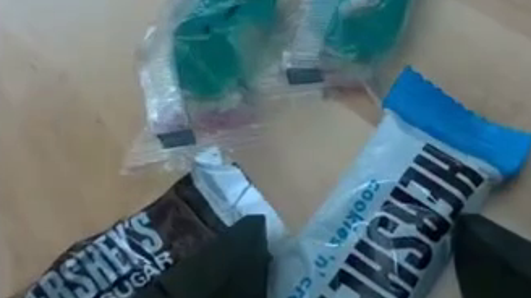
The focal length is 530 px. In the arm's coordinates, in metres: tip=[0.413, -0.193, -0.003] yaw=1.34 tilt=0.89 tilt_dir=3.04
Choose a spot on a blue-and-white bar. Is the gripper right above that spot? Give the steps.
Blue-and-white bar: pixel (392, 255)
Spot straight below the gripper: (365, 238)
Gap right in the image ≈ 0.005 m
Gap up in the image ≈ -0.006 m
Image right, in the arm's axes = (cos(yaw), sin(yaw)) = (cos(1.34), sin(1.34)) = (0.229, 0.973)
Image up, in the arm's axes = (-sin(yaw), cos(yaw)) = (-0.973, 0.229)
Move = gap right × image right + gap up × image up = 0.005 × (0.229, 0.973) + (-0.006) × (-0.973, 0.229) = (0.007, 0.003) m
New position = tip + move = (0.413, -0.193) + (0.007, 0.003) = (0.420, -0.190) m
Distance to move = √(0.007² + 0.003²) = 0.008 m
Lined up (within 0.02 m)? 0.008 < 0.02, so yes
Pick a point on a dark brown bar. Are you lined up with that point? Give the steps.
Dark brown bar: pixel (86, 280)
Spot straight below the gripper: (365, 238)
Gap right in the image ≈ -0.055 m
Gap up in the image ≈ -0.009 m
Image right, in the arm's axes = (cos(yaw), sin(yaw)) = (cos(1.34), sin(1.34)) = (0.229, 0.973)
Image up, in the arm's axes = (-sin(yaw), cos(yaw)) = (-0.973, 0.229)
Move = gap right × image right + gap up × image up = -0.055 × (0.229, 0.973) + (-0.009) × (-0.973, 0.229) = (-0.004, -0.056) m
New position = tip + move = (0.413, -0.193) + (-0.004, -0.056) = (0.409, -0.249) m
Distance to move = √((-0.004)² + (-0.056)²) = 0.056 m
Lined up (within 0.02 m)? 0.056 ≥ 0.02, so no
